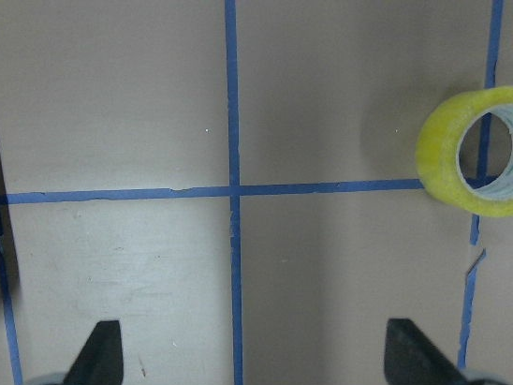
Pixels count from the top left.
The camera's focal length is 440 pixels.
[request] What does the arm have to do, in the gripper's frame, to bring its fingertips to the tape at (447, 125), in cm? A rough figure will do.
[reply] 17 cm to the right, 8 cm up, 23 cm forward
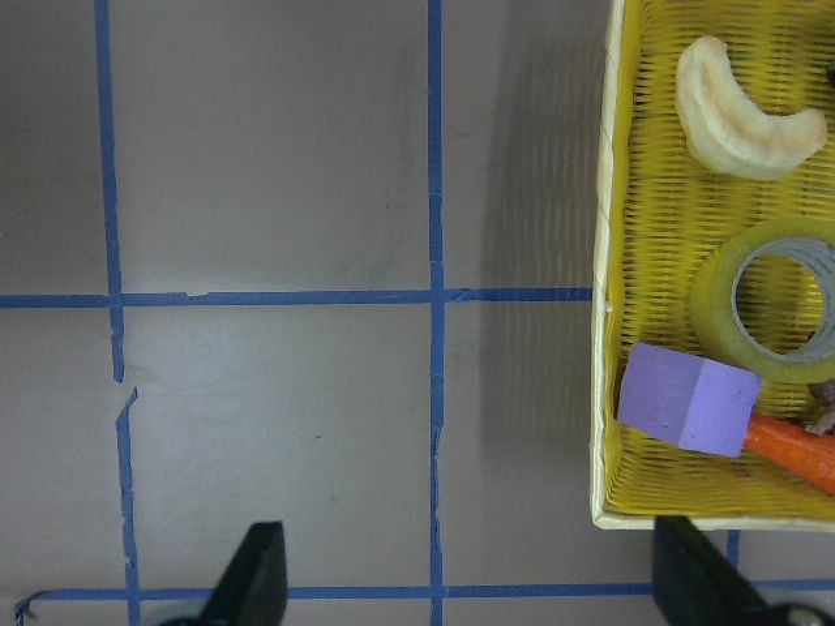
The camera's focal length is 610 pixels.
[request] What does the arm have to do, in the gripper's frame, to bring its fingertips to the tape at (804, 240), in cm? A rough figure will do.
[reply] 24 cm to the right, 8 cm up, 25 cm forward
